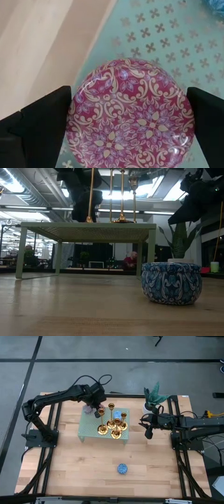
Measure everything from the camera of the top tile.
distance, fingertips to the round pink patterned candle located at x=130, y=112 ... 0.6 inches.
